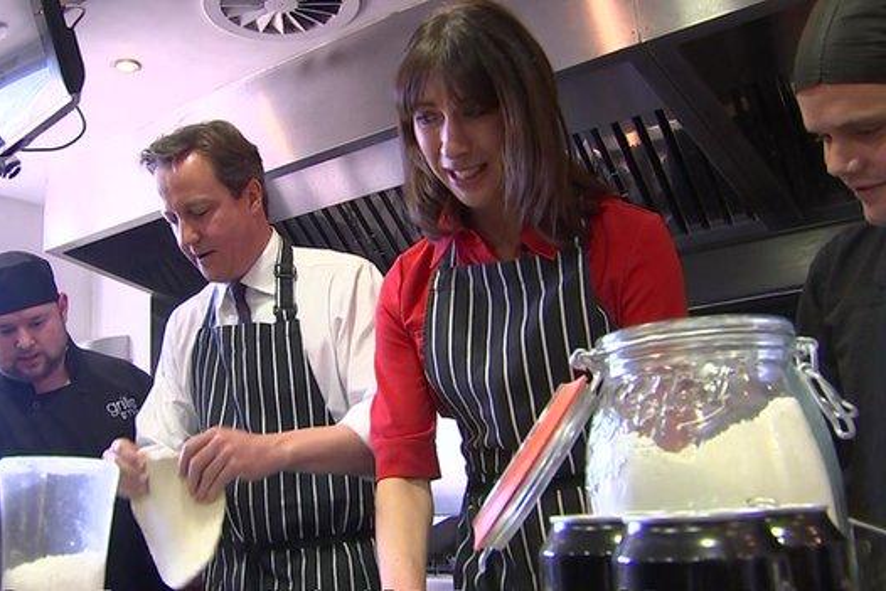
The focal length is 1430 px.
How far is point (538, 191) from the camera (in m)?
1.563
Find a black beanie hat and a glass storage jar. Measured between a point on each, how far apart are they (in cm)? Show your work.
Black beanie hat: pixel (10, 283), depth ≈ 271.6 cm
Glass storage jar: pixel (711, 420), depth ≈ 108.3 cm
Difference across the image ≈ 94.0 cm
Depth difference = 271.6 - 108.3 = 163.3 cm
Straight-line distance = sqrt(difference across the image^2 + depth difference^2) = sqrt(94.0^2 + 163.3^2) = 188.4 cm
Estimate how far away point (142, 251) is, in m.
3.181
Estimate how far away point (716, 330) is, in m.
1.079
